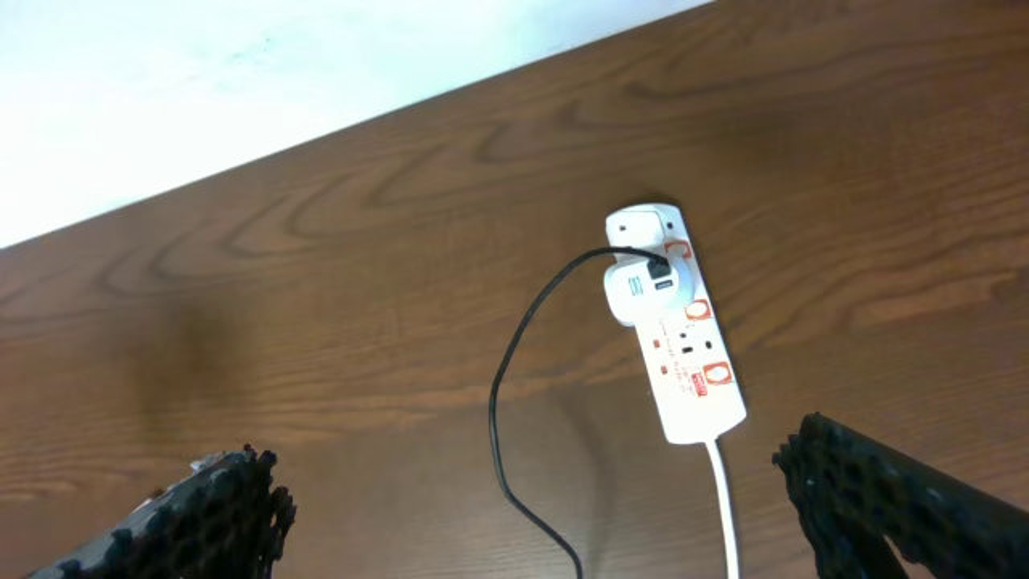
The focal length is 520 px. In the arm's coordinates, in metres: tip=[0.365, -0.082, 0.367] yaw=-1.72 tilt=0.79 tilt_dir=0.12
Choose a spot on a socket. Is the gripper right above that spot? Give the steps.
Socket: pixel (684, 344)
Where the gripper would land: (626, 466)
Gap right in the image ≈ 0.054 m
Gap up in the image ≈ 0.095 m
Image right, in the arm's axes = (cos(yaw), sin(yaw)) = (cos(-1.72), sin(-1.72)) = (-0.149, -0.989)
Image up, in the arm's axes = (-sin(yaw), cos(yaw)) = (0.989, -0.149)
Move = gap right × image right + gap up × image up = 0.054 × (-0.149, -0.989) + 0.095 × (0.989, -0.149) = (0.086, -0.068) m
Target = tip + move = (0.365, -0.082) + (0.086, -0.068) = (0.451, -0.150) m
Distance to move = √(0.086² + (-0.068)²) = 0.110 m
Lined up (within 0.02 m)? 0.110 ≥ 0.02, so no
